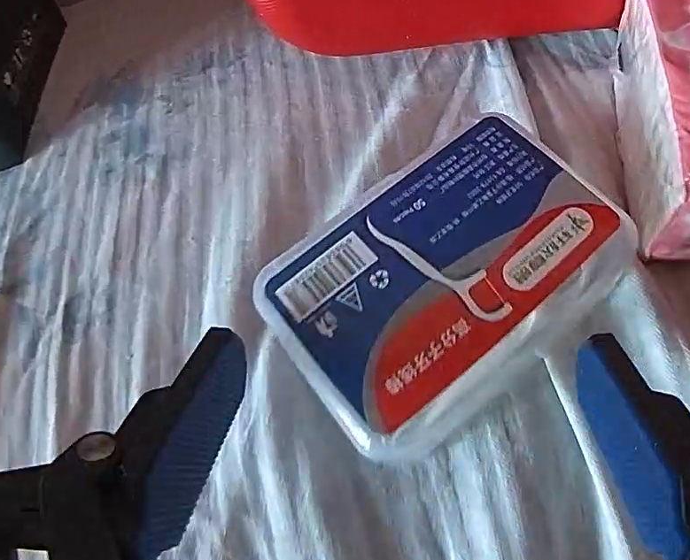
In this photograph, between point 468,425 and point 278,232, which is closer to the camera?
point 468,425

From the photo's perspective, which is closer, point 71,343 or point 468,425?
point 468,425

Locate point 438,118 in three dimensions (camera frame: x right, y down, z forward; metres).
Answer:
(0.032, -0.056, 0.181)

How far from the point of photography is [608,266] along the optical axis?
0.12m

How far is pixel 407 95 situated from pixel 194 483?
0.498 feet

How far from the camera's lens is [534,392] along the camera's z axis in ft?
0.44

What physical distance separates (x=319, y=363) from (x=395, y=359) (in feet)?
0.06

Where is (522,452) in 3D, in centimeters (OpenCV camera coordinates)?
(4.3, 4.5, 12.8)

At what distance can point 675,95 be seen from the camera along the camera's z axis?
0.376ft

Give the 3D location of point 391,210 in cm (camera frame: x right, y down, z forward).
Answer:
(1.1, -1.7, 13.1)

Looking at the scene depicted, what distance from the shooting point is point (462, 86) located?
0.18 meters

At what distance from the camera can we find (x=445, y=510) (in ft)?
0.41

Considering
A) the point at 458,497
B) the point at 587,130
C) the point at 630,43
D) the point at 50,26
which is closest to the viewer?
the point at 458,497

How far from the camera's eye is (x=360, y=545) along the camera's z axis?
0.13m

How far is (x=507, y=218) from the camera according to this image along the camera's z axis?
124 millimetres

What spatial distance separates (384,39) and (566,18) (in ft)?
0.21

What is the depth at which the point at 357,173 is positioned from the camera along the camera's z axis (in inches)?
7.03

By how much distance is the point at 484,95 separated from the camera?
181 mm

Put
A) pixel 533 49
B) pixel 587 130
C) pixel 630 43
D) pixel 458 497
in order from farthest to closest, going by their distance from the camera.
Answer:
1. pixel 533 49
2. pixel 587 130
3. pixel 630 43
4. pixel 458 497

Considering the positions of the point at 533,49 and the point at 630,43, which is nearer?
the point at 630,43

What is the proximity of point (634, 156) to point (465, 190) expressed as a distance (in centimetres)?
6.6

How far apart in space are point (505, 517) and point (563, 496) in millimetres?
15

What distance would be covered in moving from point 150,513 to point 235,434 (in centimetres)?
7.0
